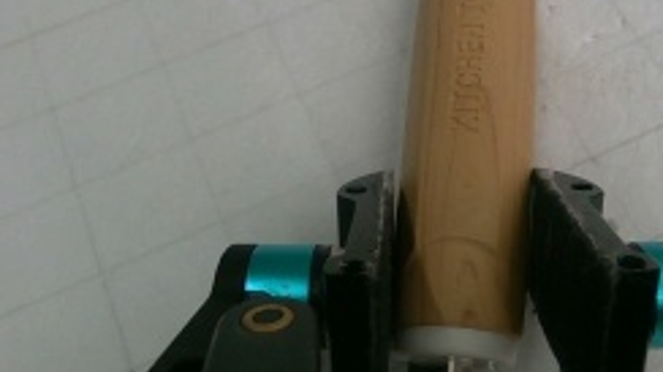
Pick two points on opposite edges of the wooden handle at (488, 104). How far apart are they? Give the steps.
Physical size ≈ 2.0 cm
Edges: (411, 100), (533, 107)
Size in pixels = √((533 - 411)² + (107 - 100)²) = 122 px
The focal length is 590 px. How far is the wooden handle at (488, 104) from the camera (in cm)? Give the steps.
Depth = focal length × physical size / size in pixels = 590 × 2.0 / 122 = 9.7 cm
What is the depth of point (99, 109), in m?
0.123
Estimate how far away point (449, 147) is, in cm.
9.0
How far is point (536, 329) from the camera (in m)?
0.099
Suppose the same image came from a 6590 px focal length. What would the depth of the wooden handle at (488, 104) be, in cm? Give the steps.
Depth = focal length × physical size / size in pixels = 6590 × 2.0 / 122 = 108.0 cm
